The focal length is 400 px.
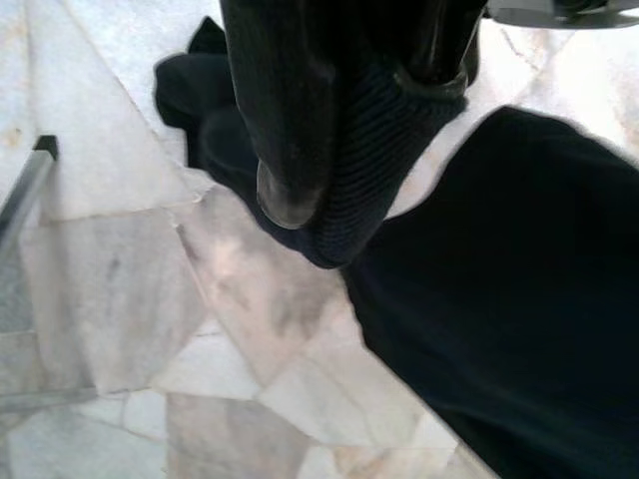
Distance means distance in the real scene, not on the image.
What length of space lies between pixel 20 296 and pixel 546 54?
979 mm

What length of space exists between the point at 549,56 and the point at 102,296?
2.856 ft

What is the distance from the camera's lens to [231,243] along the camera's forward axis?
26.79 inches

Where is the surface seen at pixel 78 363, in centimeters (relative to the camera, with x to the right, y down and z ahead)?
(-43.0, 21.3, 70.3)

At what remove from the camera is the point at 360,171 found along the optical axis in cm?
6.2

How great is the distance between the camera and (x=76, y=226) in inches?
25.04

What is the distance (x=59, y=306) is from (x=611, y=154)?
76.9cm

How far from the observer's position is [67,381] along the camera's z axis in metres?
0.712

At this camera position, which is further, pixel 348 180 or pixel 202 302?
pixel 202 302

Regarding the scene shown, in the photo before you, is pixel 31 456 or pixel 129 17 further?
pixel 31 456

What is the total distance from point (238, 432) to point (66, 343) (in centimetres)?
35.4

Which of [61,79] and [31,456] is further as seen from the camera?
[31,456]

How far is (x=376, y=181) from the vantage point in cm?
6.4

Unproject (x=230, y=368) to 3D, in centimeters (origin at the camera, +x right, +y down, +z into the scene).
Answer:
(-16.6, 23.0, 73.7)

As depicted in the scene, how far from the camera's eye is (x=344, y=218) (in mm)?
72

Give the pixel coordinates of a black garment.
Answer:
(499,288)

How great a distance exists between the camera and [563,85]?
695mm

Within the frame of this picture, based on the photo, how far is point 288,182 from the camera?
6.7cm
